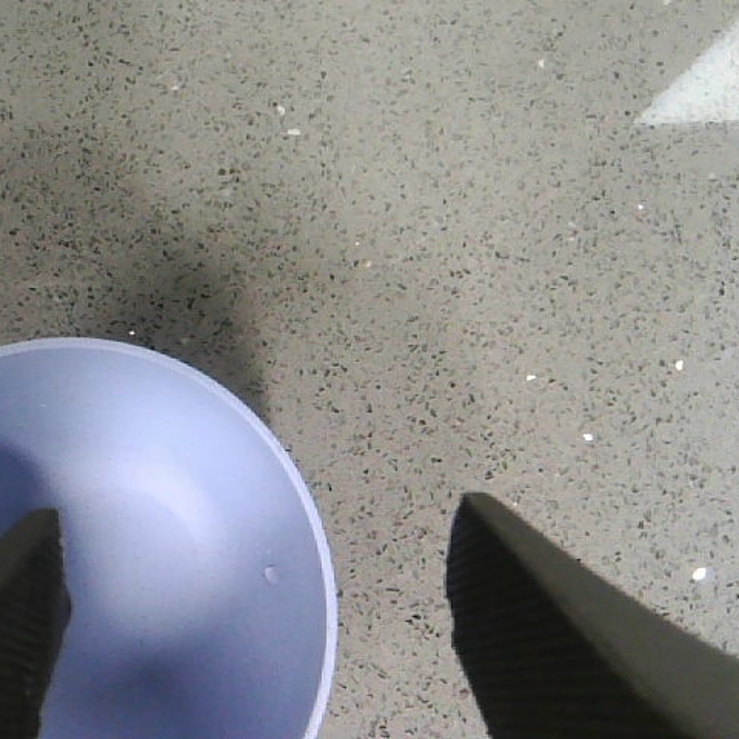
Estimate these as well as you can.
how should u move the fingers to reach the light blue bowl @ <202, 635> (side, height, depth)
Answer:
Left by 0.7 in, down by 4.1 in, forward by 4.0 in.
